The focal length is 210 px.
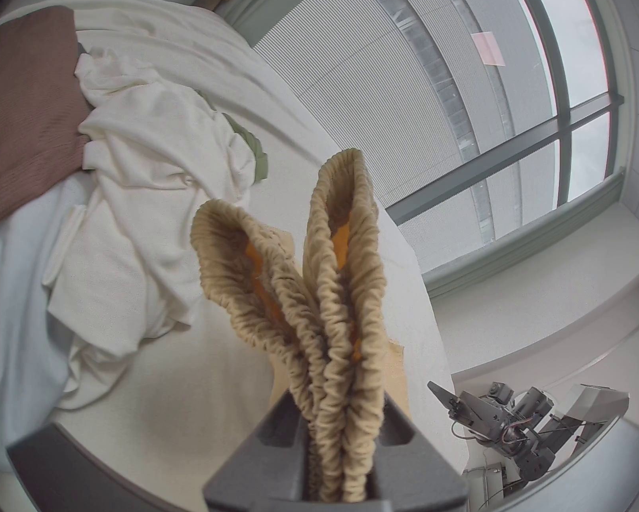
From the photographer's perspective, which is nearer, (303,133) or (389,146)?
(303,133)

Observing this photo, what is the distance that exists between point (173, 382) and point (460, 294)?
2.211m

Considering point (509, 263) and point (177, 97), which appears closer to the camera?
point (177, 97)

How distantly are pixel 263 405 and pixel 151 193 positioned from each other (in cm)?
19.0

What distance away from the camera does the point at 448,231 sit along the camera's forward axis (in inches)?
56.17

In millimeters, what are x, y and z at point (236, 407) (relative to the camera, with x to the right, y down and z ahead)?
(-68, 122, 136)

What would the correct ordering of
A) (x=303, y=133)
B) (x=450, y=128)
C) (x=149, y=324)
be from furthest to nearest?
(x=450, y=128), (x=303, y=133), (x=149, y=324)

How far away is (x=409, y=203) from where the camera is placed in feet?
4.419

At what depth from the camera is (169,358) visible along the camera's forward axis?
118mm

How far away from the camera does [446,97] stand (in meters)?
0.859

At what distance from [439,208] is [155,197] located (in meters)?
1.545

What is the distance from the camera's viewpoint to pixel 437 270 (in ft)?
5.434

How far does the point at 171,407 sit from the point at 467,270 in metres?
2.035

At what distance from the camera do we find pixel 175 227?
12.5 centimetres

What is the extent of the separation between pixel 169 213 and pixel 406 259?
1071mm

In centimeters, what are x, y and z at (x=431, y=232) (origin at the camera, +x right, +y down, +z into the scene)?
(86.4, -18.3, 144.6)

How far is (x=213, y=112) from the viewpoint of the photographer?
0.213m

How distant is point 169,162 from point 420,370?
656 mm

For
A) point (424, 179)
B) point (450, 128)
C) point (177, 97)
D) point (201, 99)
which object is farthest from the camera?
point (424, 179)

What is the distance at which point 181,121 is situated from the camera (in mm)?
145

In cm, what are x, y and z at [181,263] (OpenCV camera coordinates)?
(-9.5, 0.5, 12.7)

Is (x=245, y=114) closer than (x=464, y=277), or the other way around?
(x=245, y=114)

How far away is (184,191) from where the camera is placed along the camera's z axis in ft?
0.448
